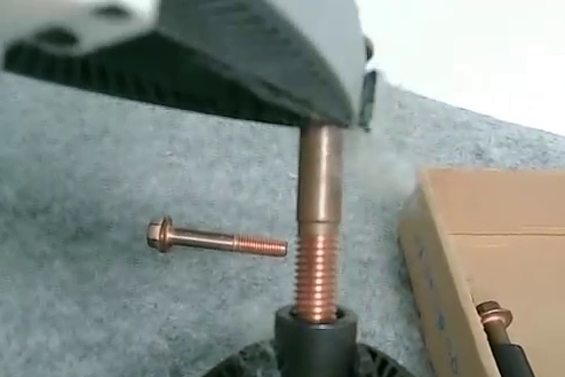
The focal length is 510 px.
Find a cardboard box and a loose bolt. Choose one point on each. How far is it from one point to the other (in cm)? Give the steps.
Cardboard box: at (445, 308), depth ≈ 23.2 cm
Loose bolt: at (216, 240), depth ≈ 28.5 cm
Offset in the image plane ≈ 12.0 cm
Depth offset = 28.5 - 23.2 = 5.3 cm
Straight-line distance = √(offset in the image plane² + depth offset²) = √(12.0² + 5.3²) = 13.1 cm
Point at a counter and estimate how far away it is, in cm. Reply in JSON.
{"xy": [98, 360], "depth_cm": 23.1}
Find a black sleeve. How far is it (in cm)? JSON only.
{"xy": [316, 331], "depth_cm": 10.7}
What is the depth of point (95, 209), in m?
0.304
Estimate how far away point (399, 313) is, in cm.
27.3
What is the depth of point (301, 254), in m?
0.110
